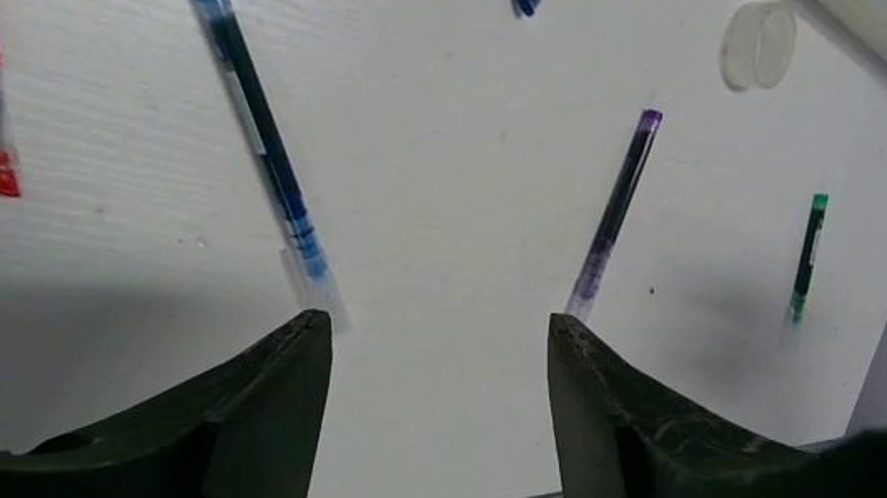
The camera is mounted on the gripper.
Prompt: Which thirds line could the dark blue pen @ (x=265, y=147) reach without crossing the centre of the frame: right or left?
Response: Left.

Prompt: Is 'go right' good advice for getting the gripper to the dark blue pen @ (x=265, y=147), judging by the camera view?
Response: No.

